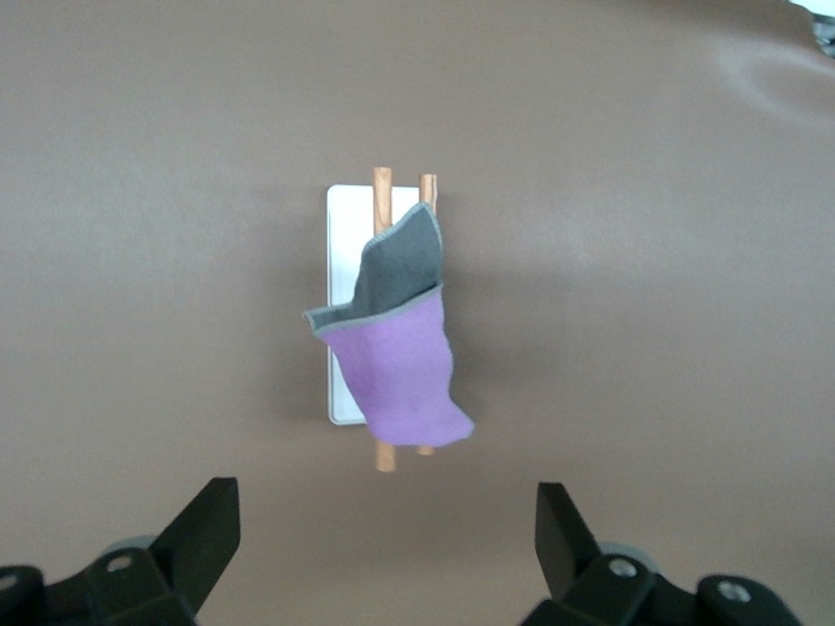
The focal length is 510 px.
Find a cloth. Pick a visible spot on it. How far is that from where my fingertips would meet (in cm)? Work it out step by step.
Where the fingertips would meet: pixel (389, 509), depth ≈ 16.4 cm
Cloth: pixel (386, 339), depth ≈ 38.9 cm
Forward = object depth − fingertip depth = 38.9 − 16.4 = 22.5 cm
Right of the fingertips ≈ -1.6 cm
Down from the fingertips ≈ -4.6 cm
Straight-line distance = √(forward² + right² + down²) = √(22.5² + (-1.6)² + (-4.6)²) = 23.0 cm
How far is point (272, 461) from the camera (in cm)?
52.1
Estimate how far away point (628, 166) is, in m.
0.563
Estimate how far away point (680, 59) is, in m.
0.562
